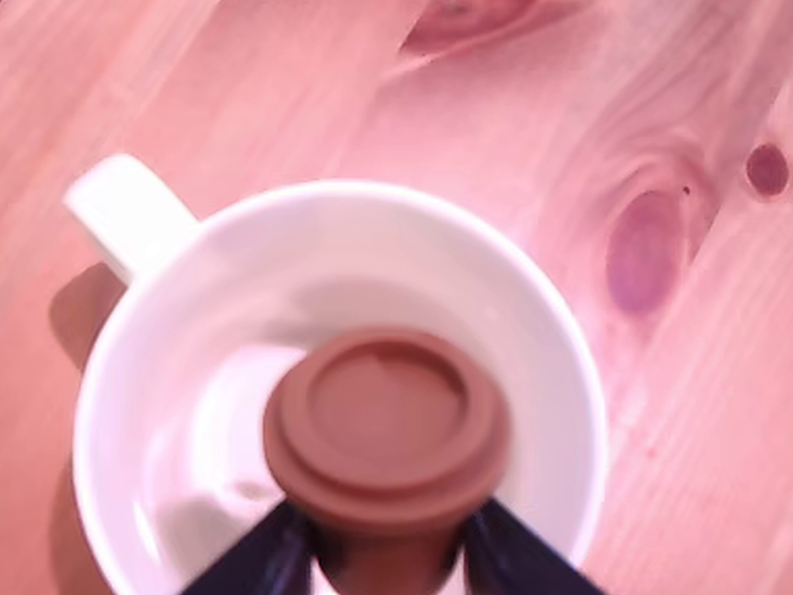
(1) More than 0.01 m wide: is that true of the brown coffee capsule?
(a) Yes (b) No
Solution: a
